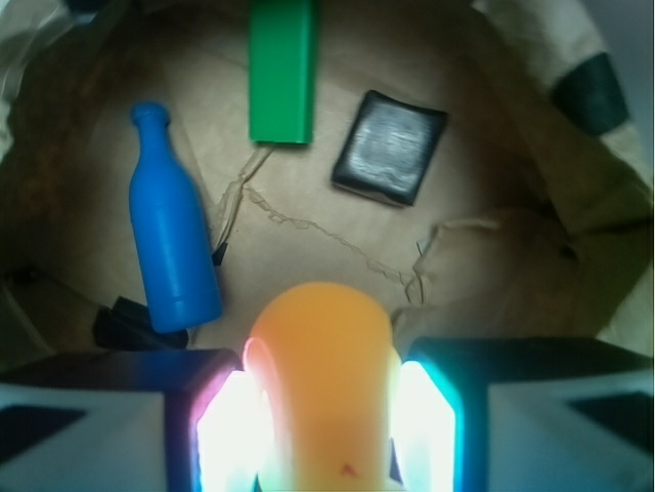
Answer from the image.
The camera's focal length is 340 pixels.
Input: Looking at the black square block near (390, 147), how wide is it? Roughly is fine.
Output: Approximately 4 centimeters.
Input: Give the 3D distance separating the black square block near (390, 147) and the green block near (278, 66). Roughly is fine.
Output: Approximately 6 centimeters.
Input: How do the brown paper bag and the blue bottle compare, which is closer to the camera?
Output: The blue bottle.
